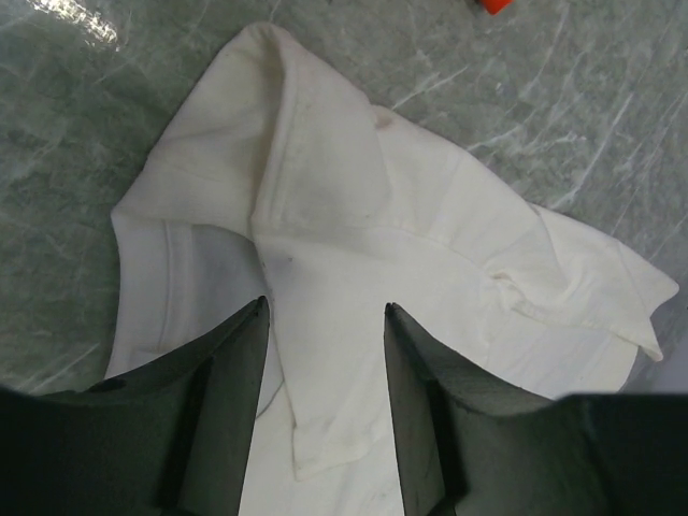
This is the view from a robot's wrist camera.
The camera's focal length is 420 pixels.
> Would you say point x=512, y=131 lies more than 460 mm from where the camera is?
no
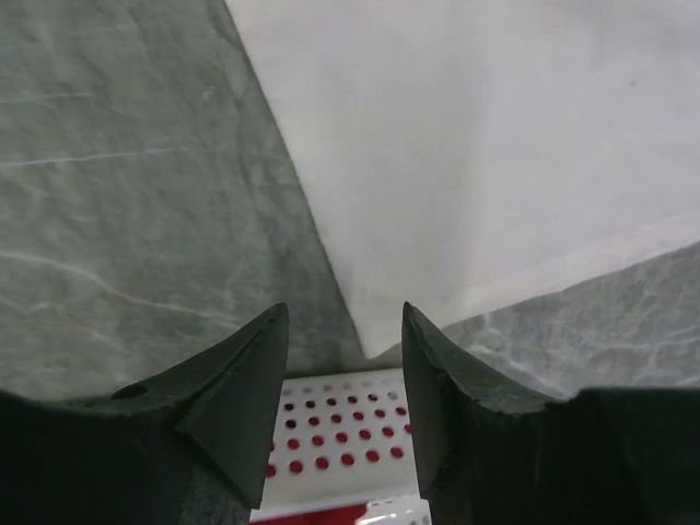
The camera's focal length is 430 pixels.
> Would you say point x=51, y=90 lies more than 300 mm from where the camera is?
no
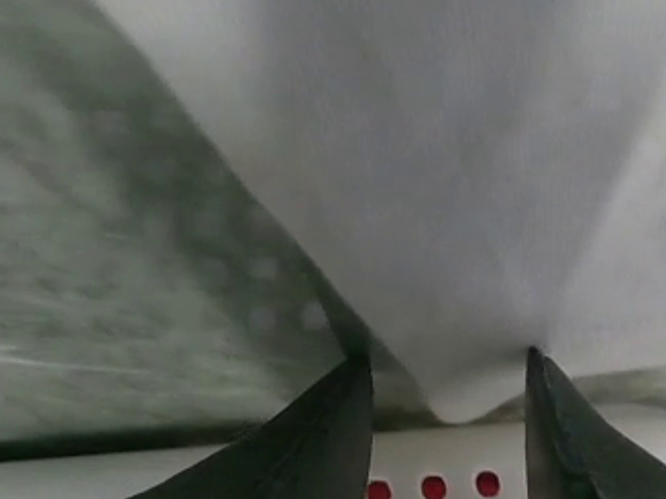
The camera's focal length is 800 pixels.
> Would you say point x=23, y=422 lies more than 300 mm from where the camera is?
no
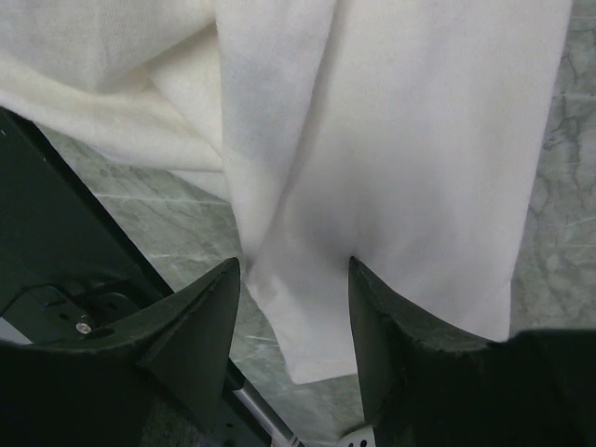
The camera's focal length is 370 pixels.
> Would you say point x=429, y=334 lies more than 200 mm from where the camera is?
no
